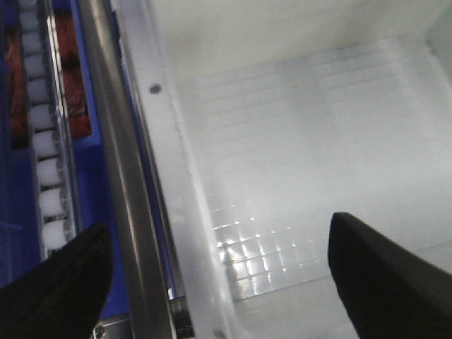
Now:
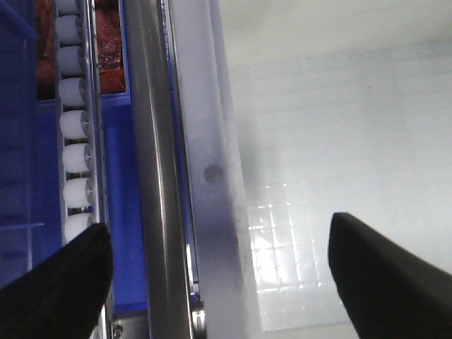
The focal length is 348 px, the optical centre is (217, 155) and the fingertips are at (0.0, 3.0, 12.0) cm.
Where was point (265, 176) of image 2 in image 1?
[221, 165]
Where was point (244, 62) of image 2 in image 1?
[190, 76]
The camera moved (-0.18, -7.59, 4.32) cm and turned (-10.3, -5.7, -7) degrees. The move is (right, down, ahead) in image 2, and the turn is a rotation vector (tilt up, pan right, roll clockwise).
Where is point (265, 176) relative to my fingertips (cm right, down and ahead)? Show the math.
Same point in image 1: (221, 165)
Lens distortion: small
With the camera's turn undone = (221, 165) rotated by (10.3, 5.7, 7) degrees = (259, 105)
Disparity in y = 105 - 176 = -71 px
Pixels from centre = 105 - 155 = -50 px
Depth = (focal length * move down - pixels from centre * move ahead) / disparity = (348 * (-7.59) - (-50) * 4.32) / (-71) = (-2641.32 - (-216)) / (-71) = -2425.32 / (-71) = 34.2 cm
Right of the camera = (x - centre x) * depth / focal length = (265 - 217) * 34.2 / 348 = 4.7 cm
Down from the camera = (y - centre y) * depth / focal length = (176 - 155) * 34.2 / 348 = 2.1 cm
Offset = (right, down, depth) - fingertips = (4.7, 2.1, 34.2) - (0.0, 3.0, 12.0) = (4.7, -0.9, 22.2) cm
Would closing now pinch that exact spot? no
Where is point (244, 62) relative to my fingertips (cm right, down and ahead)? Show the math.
Same point in image 1: (190, 76)
Lens distortion: small
With the camera's turn undone = (190, 76) rotated by (10.3, 5.7, 7) degrees = (238, 6)
Disparity in y = 6 - 62 = -56 px
Pixels from centre = 6 - 155 = -149 px
Depth = (focal length * move down - pixels from centre * move ahead) / disparity = (348 * (-7.59) - (-149) * 4.32) / (-56) = (-2641.32 - (-643.68)) / (-56) = -1997.64 / (-56) = 35.7 cm
Right of the camera = (x - centre x) * depth / focal length = (244 - 217) * 35.7 / 348 = 2.8 cm
Down from the camera = (y - centre y) * depth / focal length = (62 - 155) * 35.7 / 348 = -9.5 cm
Offset = (right, down, depth) - fingertips = (2.8, -9.5, 35.7) - (0.0, 3.0, 12.0) = (2.8, -12.5, 23.7) cm
Would closing now pinch that exact spot? no
